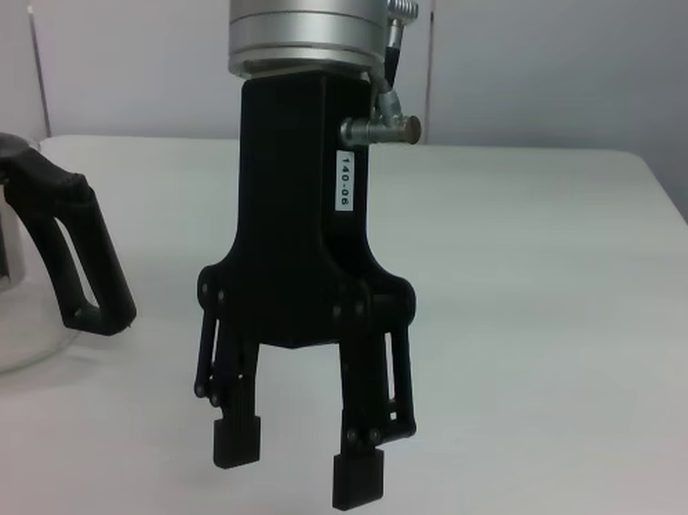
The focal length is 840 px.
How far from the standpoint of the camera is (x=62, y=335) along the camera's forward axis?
0.479 meters

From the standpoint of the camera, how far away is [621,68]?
791 mm

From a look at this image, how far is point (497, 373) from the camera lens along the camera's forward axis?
464mm

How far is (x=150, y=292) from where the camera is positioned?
54.5cm

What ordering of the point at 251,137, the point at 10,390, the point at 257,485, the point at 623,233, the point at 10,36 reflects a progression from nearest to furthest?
the point at 251,137 → the point at 257,485 → the point at 10,390 → the point at 623,233 → the point at 10,36

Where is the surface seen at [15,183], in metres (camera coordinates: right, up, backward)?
(-0.168, 0.038, -0.426)

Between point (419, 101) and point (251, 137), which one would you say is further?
point (419, 101)

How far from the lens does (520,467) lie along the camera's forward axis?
39.5cm

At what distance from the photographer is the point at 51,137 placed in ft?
2.778

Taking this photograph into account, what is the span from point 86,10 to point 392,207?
1.177 feet

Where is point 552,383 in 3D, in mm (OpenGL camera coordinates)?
(111, -67, -457)

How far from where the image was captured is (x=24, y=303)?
18.66 inches

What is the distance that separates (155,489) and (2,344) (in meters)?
0.143

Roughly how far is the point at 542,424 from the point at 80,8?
0.593m

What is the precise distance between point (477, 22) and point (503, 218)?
0.221 metres

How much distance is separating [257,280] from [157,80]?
58.4 centimetres

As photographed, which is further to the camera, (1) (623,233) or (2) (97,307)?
(1) (623,233)

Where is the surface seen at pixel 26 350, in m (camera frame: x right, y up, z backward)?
(-0.176, -0.052, -0.463)

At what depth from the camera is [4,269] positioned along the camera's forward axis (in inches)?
18.07

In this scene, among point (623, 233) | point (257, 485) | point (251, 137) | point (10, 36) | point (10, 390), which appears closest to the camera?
point (251, 137)

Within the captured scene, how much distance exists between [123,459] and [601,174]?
1.658 ft

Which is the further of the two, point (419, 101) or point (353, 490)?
point (419, 101)

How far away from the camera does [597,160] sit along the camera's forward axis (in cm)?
77.6
